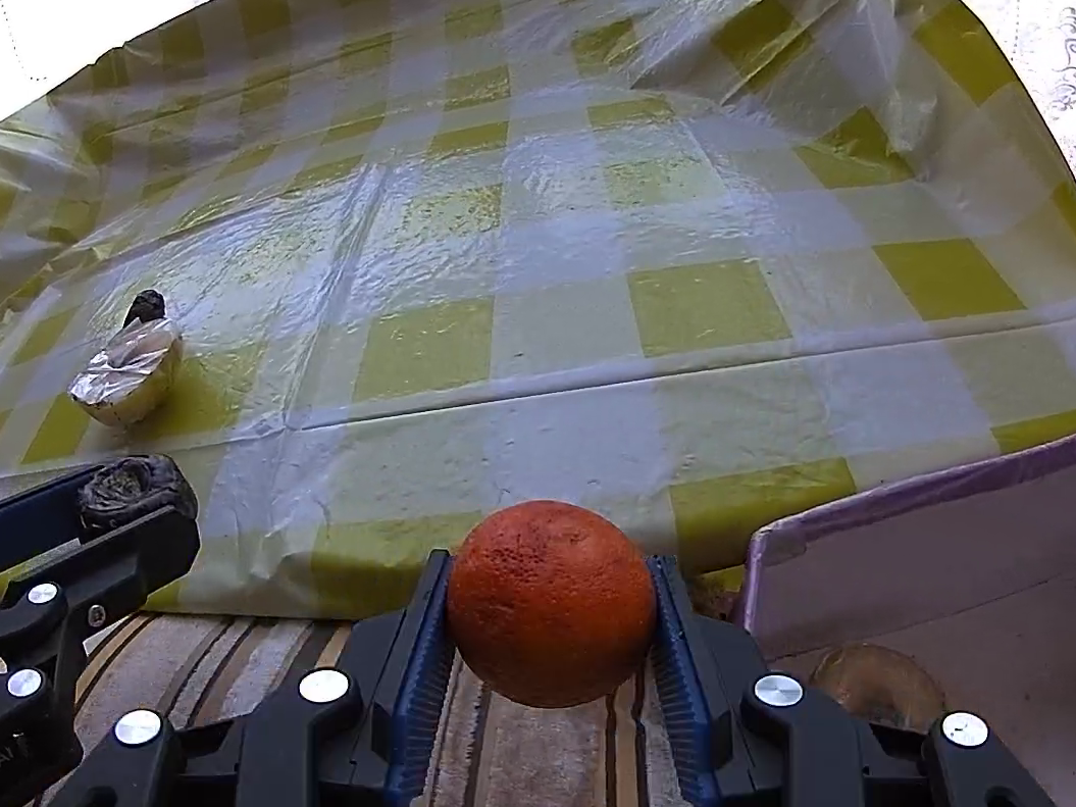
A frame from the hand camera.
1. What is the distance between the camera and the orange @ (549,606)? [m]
0.095 m
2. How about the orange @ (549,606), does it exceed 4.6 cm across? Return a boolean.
False
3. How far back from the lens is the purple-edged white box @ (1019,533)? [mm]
189 mm
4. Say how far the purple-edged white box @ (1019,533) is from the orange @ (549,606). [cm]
20.3 cm
